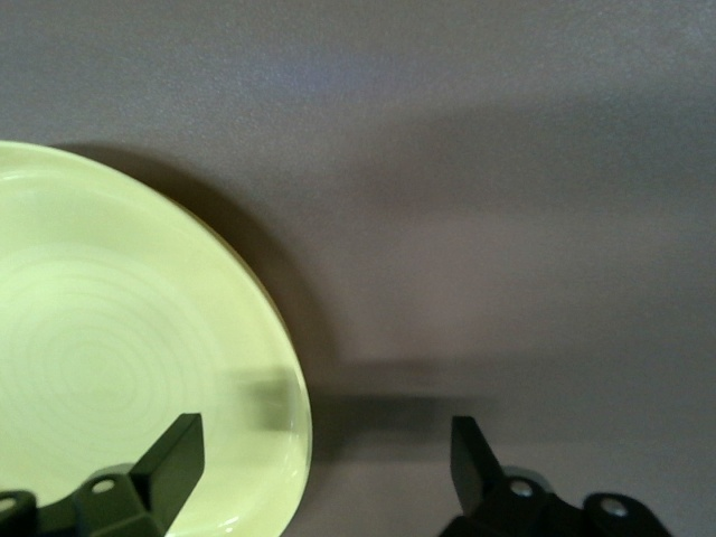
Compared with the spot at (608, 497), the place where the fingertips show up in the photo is higher.
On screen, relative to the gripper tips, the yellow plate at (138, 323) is higher.
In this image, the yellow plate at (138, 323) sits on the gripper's left.
